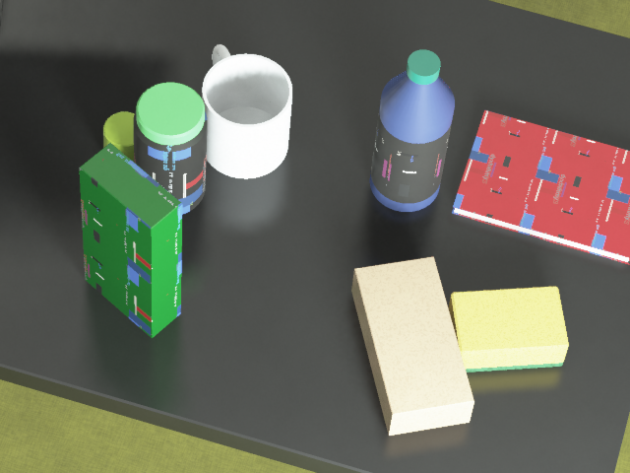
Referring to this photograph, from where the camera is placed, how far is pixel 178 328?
216.1 centimetres

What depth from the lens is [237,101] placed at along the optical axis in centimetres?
228.6

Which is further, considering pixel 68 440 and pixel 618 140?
pixel 68 440

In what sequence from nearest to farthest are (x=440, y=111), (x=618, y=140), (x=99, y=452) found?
1. (x=440, y=111)
2. (x=618, y=140)
3. (x=99, y=452)

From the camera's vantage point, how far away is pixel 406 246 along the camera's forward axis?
2.224m

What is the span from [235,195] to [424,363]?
271 mm

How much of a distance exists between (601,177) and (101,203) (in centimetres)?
52.2

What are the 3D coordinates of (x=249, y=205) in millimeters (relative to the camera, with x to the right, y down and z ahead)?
(-63, -30, 2239)

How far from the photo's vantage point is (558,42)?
2.366 m

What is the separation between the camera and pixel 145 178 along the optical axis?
2.019 metres

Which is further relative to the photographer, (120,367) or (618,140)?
(618,140)

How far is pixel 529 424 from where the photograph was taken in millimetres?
2128

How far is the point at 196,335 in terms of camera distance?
2.158 m

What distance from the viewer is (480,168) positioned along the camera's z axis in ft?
7.425

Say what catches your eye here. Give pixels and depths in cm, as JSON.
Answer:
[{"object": "mug", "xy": [246, 113], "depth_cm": 229.1}, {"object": "sponge", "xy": [509, 328], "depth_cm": 213.7}]

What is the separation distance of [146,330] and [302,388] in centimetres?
15.6

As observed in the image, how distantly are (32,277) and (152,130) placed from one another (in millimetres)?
191

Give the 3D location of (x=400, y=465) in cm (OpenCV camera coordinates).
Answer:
(7.7, 20.8, 209.8)
